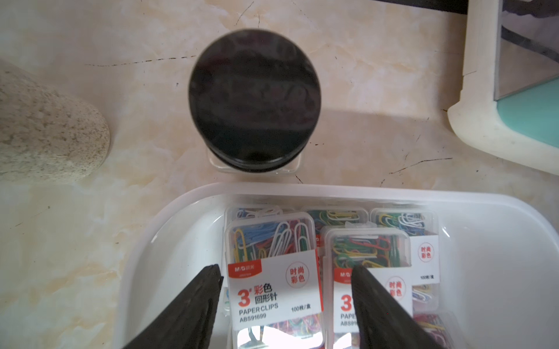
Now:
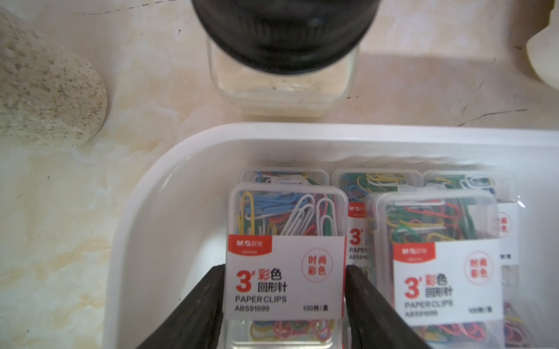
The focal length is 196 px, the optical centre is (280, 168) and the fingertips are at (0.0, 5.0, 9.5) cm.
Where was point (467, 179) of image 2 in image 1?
[403, 215]
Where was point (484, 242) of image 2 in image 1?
[400, 269]
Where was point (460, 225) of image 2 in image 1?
[389, 255]
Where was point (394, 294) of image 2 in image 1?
[333, 307]
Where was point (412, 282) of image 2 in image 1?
[346, 298]
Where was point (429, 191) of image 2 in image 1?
[366, 228]
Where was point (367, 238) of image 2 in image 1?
[321, 262]
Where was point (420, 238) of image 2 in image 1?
[356, 264]
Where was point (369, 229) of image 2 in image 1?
[322, 255]
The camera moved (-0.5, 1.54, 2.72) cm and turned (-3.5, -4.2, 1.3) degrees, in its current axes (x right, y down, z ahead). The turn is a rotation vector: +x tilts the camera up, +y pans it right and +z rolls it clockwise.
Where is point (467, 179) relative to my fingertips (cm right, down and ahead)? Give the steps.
Same point in image 1: (403, 215)
Lens distortion: small
With the camera's turn undone = (403, 215) rotated by (3.5, 4.2, -1.3) degrees = (423, 201)
Shift in x = 423 - 467 = -44 px
Pixels from centre = 423 - 280 = 143 px
Depth = (focal length × move right - pixels from centre × move ahead) / shift = (196 × (-0.5) - 143 × 2.72) / (-44) = (-98 - 388.96) / (-44) = -486.96 / (-44) = 11.1 cm
Right of the camera = (x - centre x) × depth / focal length = (467 - 280) × 11.1 / 196 = 10.6 cm
Down from the camera = (y - centre y) × depth / focal length = (179 - 168) × 11.1 / 196 = 0.6 cm
Offset = (right, down, depth) - fingertips = (10.6, 0.6, 11.1) - (0.0, 5.0, 9.5) = (10.6, -4.4, 1.6) cm
Between the fingers? no
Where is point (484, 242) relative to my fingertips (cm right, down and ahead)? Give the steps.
Same point in image 1: (400, 269)
Lens distortion: small
With the camera's turn undone = (400, 269) rotated by (3.5, 4.2, -1.3) degrees = (419, 256)
Shift in x = 419 - 484 = -65 px
Pixels from centre = 419 - 280 = 139 px
Depth = (focal length × move right - pixels from centre × move ahead) / shift = (196 × (-0.5) - 139 × 2.72) / (-65) = (-98 - 378.08) / (-65) = -476.08 / (-65) = 7.3 cm
Right of the camera ≈ 7.6 cm
Down from the camera ≈ 2.6 cm
Offset = (right, down, depth) - fingertips = (7.6, 2.6, 7.3) - (0.0, 5.0, 9.5) = (7.6, -2.4, -2.2) cm
Between the fingers? no
